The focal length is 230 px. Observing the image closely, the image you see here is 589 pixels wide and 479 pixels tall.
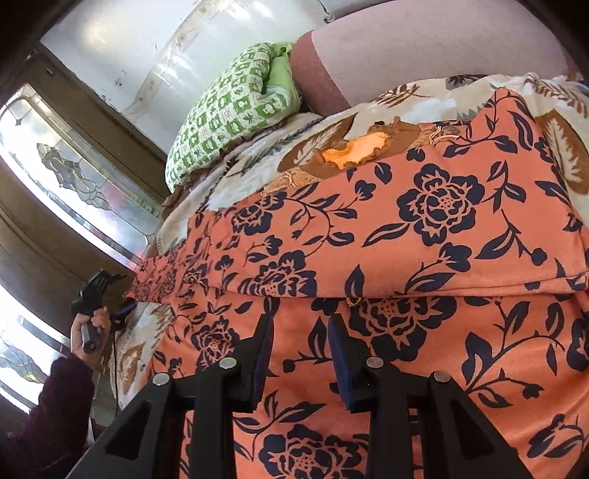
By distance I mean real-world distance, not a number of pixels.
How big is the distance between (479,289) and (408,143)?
174mm

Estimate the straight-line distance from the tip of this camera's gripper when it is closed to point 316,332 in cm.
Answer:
3.7

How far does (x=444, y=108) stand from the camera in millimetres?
206

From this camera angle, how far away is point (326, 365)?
140mm

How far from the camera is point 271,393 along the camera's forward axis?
5.60 inches

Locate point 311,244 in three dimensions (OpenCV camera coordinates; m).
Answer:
(0.011, -0.013, 0.195)

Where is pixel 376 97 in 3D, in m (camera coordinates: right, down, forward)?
(0.159, -0.331, 0.356)

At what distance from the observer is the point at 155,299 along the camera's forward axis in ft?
1.20

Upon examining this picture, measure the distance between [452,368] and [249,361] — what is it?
107 mm

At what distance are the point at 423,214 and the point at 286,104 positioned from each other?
38.4 centimetres

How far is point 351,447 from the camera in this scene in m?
0.09

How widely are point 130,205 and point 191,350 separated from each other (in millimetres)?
963

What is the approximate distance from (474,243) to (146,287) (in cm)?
60.4

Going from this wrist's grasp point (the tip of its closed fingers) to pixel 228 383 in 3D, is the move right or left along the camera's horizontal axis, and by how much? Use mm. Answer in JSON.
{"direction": "left", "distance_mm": 25}

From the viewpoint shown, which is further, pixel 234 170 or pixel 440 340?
pixel 234 170

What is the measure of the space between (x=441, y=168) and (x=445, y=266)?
0.307 ft

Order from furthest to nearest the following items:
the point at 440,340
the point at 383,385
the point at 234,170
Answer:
the point at 234,170 → the point at 440,340 → the point at 383,385

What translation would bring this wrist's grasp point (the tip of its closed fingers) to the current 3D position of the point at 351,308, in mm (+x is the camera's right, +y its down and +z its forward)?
(36, -2, 27)

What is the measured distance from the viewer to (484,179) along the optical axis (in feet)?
0.40

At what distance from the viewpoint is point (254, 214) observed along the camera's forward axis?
0.800 ft

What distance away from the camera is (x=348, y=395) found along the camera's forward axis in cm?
6.6

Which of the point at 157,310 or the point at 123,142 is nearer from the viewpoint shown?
the point at 157,310

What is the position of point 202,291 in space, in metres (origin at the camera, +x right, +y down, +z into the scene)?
(-0.125, 0.041, 0.275)

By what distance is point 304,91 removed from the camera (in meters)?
0.42

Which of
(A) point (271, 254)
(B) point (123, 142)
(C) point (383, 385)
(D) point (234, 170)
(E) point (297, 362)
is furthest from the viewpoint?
(B) point (123, 142)

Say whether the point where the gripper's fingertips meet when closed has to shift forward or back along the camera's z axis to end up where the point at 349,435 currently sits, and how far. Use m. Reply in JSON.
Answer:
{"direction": "back", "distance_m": 0.034}

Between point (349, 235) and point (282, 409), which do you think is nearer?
point (282, 409)
